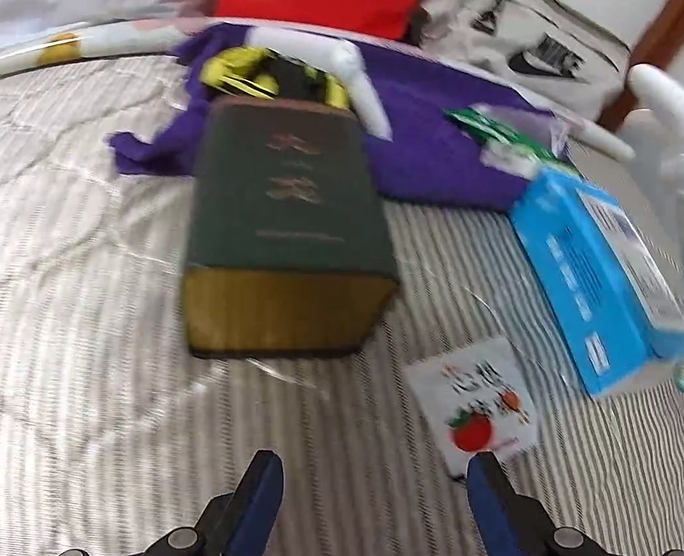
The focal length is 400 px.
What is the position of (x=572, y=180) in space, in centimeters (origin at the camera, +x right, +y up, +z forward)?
(16.3, 7.8, 25.4)

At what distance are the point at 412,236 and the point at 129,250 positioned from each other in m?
0.168

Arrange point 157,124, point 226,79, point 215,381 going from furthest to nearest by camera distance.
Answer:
point 157,124 > point 226,79 > point 215,381

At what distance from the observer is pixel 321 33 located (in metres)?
0.353

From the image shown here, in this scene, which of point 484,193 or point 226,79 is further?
point 484,193

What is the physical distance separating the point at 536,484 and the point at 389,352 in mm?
104

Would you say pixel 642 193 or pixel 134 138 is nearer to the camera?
pixel 134 138

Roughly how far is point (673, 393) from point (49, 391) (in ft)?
1.404

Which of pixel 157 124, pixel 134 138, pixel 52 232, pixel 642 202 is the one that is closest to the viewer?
pixel 52 232

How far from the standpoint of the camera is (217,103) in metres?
0.188

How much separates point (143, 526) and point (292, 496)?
0.205 ft

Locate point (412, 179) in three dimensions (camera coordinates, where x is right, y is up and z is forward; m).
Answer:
(0.044, 0.064, 0.252)

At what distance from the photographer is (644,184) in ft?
1.998

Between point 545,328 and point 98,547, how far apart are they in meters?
0.272

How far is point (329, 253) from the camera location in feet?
0.450

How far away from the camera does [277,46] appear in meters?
0.286

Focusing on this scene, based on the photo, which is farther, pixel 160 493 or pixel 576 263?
pixel 576 263

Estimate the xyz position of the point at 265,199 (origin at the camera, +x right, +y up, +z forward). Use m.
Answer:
(-0.028, 0.029, 0.145)

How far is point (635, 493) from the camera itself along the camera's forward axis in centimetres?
18.0

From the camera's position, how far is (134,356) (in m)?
0.160

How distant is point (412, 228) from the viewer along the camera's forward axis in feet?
0.847

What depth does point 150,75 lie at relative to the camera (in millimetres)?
309
